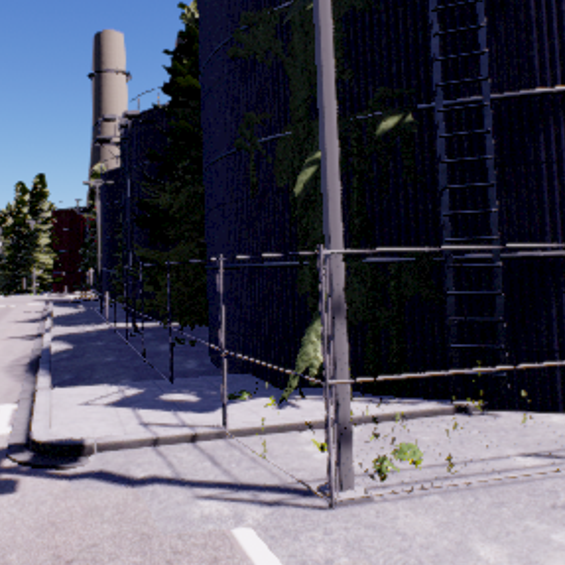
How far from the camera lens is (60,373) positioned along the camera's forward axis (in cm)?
1958

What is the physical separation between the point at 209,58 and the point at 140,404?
10.4m

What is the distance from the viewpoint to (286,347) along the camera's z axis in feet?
50.1

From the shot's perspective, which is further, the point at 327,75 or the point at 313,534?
the point at 327,75

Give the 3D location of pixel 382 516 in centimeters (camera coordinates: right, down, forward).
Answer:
(111, 267, 774)

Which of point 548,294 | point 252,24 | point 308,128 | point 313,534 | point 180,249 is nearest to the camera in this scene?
point 313,534

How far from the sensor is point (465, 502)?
8.14 metres

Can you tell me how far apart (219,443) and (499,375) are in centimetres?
542

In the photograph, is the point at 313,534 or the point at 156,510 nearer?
the point at 313,534

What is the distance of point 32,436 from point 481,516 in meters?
7.15

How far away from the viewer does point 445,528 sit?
292 inches

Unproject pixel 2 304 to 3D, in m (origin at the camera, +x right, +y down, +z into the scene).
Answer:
(-29.32, 2.16, 63.34)

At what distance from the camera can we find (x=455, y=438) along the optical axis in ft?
36.0

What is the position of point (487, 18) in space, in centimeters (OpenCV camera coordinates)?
(399, -526, 1253)

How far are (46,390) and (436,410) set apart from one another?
8.70 metres

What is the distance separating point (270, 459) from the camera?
9863mm

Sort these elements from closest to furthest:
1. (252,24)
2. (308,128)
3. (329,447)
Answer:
(329,447), (308,128), (252,24)

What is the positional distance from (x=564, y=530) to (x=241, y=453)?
4.60m

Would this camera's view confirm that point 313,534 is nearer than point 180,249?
Yes

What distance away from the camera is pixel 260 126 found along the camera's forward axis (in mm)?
15613

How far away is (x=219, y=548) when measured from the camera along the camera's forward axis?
23.4 feet

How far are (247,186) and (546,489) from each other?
1006cm

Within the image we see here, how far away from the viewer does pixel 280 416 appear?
12.0 meters
